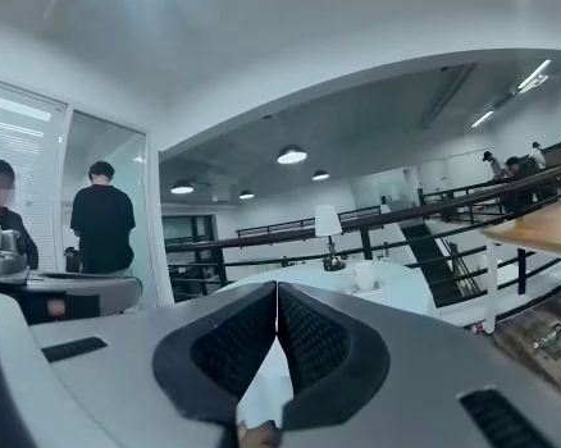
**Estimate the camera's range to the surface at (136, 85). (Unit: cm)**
164.3 centimetres

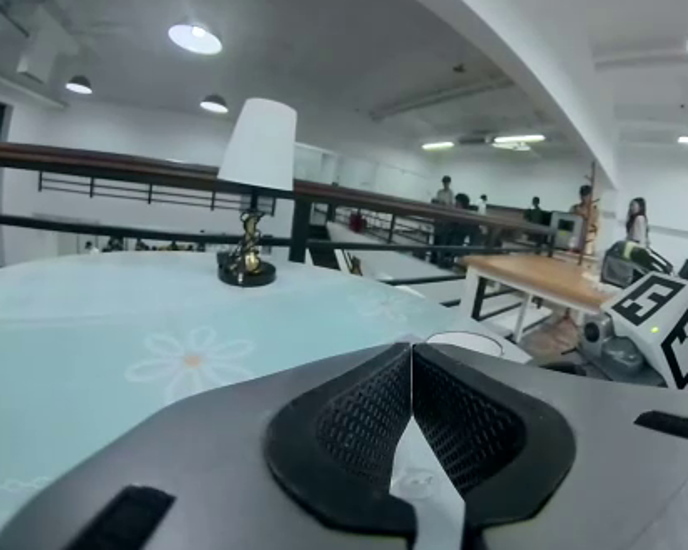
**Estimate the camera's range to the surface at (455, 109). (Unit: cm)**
406.2 centimetres

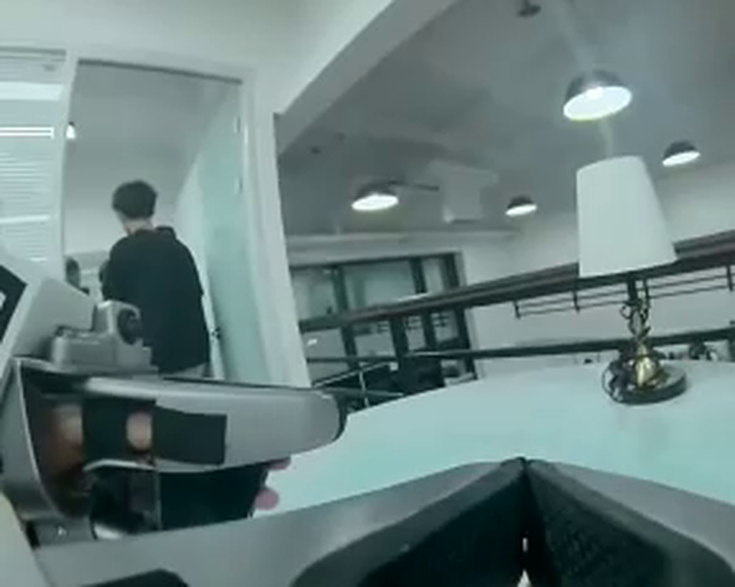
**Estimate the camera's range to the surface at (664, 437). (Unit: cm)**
34.4 centimetres

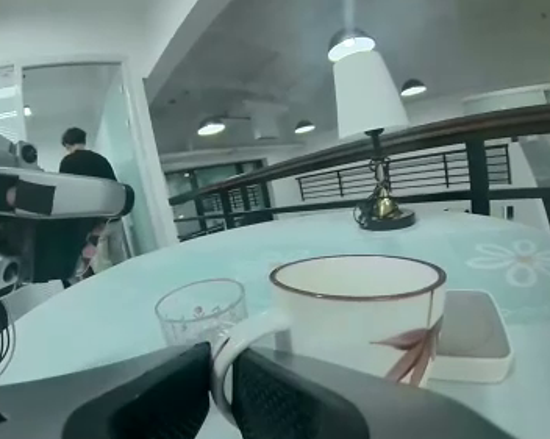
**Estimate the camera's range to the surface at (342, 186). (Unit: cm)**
612.4 centimetres

